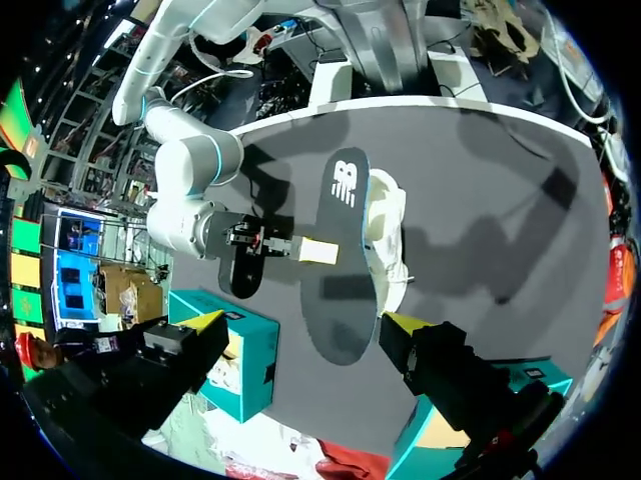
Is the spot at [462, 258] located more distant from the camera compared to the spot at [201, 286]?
no

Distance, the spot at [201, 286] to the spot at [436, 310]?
roughly 73.9 centimetres

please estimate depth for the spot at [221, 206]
roughly 31.8 centimetres

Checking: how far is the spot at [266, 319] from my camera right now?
roughly 53.6 centimetres

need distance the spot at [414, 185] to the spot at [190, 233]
roughly 44.4 centimetres

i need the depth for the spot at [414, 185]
roughly 42.3 centimetres

